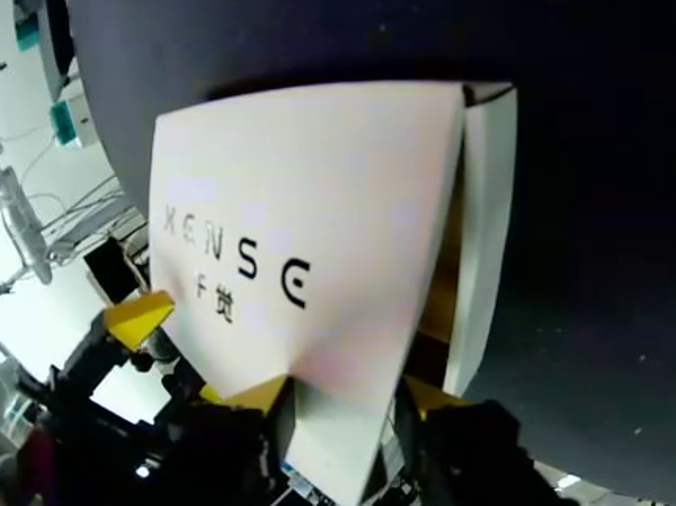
[INFO] the surface at (458, 107) camera depth (cm): 6.6
[INFO] the surface at (513, 326) camera depth (cm): 13.7
[INFO] the surface at (427, 119) camera depth (cm): 7.1
[INFO] the surface at (402, 16) camera depth (cm): 9.2
[INFO] the surface at (447, 370) camera depth (cm): 11.2
[INFO] the surface at (240, 91) camera depth (cm): 17.0
[INFO] camera range to the surface at (425, 442) (cm): 7.5
[INFO] est. distance the surface at (513, 326) to the surface at (427, 119) (cm): 11.2
